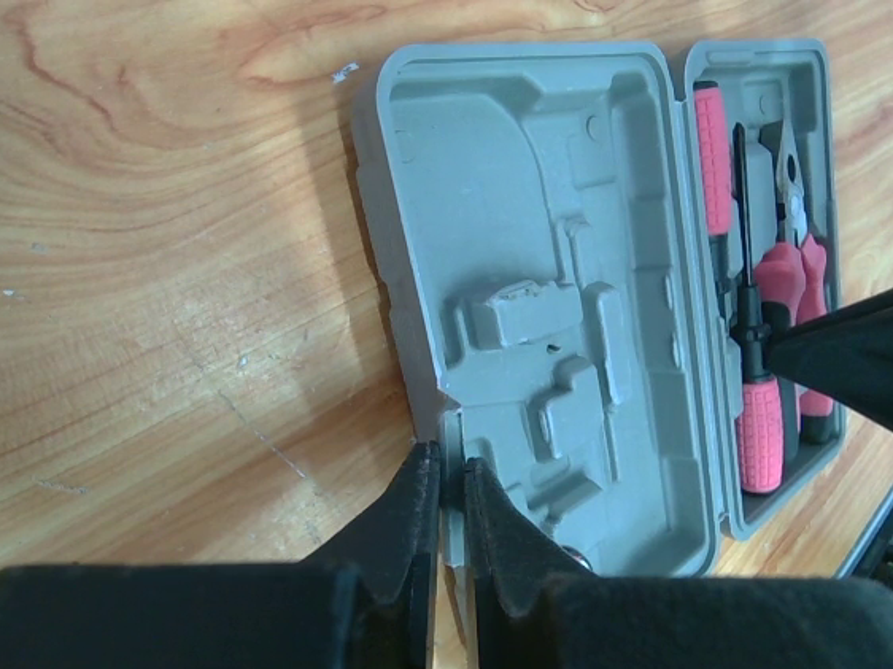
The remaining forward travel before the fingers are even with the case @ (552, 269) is eight centimetres.
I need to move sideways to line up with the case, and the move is three centimetres right.
